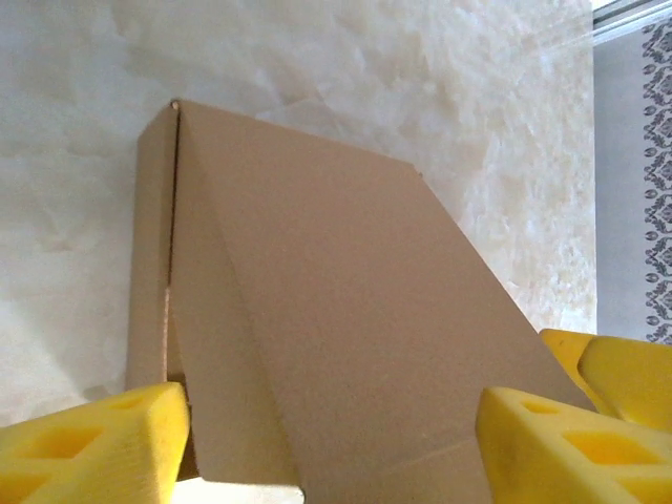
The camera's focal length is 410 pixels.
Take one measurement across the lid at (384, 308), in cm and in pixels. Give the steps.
Actual span ≈ 15.1 cm
Edges: (170, 297), (523, 316)
Span in pixels = √((523 - 170)² + (316 - 297)²) = 354 px
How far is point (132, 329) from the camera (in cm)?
19.5
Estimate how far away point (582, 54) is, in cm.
54.7
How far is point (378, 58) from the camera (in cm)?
30.9
